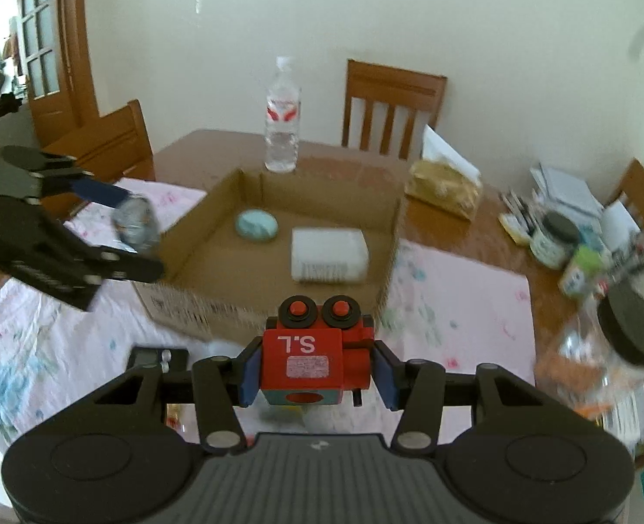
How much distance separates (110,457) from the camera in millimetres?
42

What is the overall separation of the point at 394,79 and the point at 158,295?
44.98 inches

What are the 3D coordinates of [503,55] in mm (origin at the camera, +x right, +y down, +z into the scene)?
(682, -782, 888)

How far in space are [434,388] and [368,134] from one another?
127.0 centimetres

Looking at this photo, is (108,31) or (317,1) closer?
(317,1)

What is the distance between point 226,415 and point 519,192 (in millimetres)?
1487

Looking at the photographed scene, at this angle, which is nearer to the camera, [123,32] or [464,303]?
[464,303]

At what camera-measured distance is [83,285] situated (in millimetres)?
122

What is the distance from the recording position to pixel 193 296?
0.876 feet

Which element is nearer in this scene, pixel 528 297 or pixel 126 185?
pixel 528 297

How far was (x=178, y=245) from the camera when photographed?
0.361 metres

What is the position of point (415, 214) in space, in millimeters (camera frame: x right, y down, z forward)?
(157, -81, 525)

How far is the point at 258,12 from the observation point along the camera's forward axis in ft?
3.446

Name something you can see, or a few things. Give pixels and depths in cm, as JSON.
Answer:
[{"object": "black timer", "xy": [156, 357], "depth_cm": 29.1}, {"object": "red toy train block", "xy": [306, 355], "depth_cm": 12.4}]

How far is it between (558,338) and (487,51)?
1.125m

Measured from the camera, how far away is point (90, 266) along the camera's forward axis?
0.450 ft

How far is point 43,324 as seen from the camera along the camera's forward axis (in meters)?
0.297

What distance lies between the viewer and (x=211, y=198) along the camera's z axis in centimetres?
41.0
